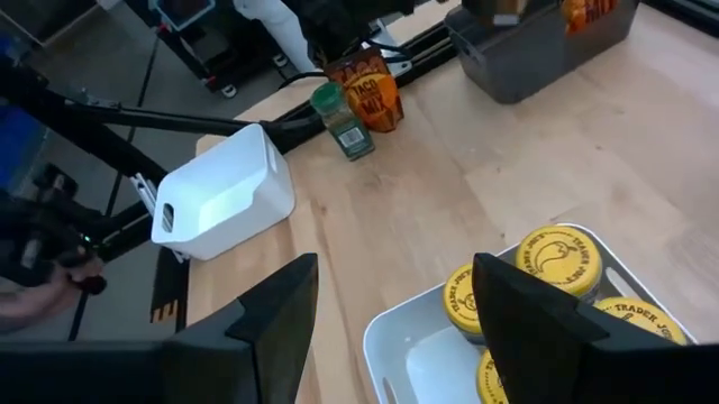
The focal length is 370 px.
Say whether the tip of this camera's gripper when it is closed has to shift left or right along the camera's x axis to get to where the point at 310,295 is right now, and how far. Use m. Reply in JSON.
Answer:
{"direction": "left", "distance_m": 0.023}

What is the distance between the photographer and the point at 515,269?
9.1cm

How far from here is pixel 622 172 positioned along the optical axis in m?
0.355

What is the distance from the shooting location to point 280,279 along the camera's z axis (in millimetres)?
84

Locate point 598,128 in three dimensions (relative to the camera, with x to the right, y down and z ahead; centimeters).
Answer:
(25.6, -8.3, 39.1)

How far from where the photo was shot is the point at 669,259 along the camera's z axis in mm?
302

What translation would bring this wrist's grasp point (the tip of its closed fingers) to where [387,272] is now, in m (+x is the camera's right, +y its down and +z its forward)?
(0.018, 0.057, 0.299)

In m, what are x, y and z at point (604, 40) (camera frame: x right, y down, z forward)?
(0.289, -0.196, 0.429)

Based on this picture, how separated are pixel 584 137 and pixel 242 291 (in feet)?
1.488

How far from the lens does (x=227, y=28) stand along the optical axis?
2339 mm

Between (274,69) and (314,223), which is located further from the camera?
(274,69)

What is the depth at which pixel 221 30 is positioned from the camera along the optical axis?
7.692ft

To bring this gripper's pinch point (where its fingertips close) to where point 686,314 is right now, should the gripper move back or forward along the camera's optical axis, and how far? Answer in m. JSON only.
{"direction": "forward", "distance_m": 0.169}

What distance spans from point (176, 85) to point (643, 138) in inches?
129.75

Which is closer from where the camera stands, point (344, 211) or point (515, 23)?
point (515, 23)

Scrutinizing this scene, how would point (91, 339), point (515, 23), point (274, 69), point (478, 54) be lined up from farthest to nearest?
point (274, 69) > point (91, 339) > point (478, 54) > point (515, 23)

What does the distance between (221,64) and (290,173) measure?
90.55 inches

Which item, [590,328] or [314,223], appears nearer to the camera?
[590,328]

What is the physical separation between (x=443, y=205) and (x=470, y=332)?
205 millimetres

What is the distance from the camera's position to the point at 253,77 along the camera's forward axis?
97.52 inches

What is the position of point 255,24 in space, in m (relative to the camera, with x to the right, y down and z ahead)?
(-0.689, -1.174, 2.347)

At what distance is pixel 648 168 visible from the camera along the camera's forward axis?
0.347 metres

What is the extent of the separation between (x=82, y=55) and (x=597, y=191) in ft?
18.946

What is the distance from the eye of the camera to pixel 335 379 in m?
0.368

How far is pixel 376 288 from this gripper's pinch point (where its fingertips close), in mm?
303

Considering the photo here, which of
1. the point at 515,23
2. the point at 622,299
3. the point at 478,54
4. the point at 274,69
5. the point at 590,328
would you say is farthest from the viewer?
the point at 274,69

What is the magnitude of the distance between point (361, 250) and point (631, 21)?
0.415 meters
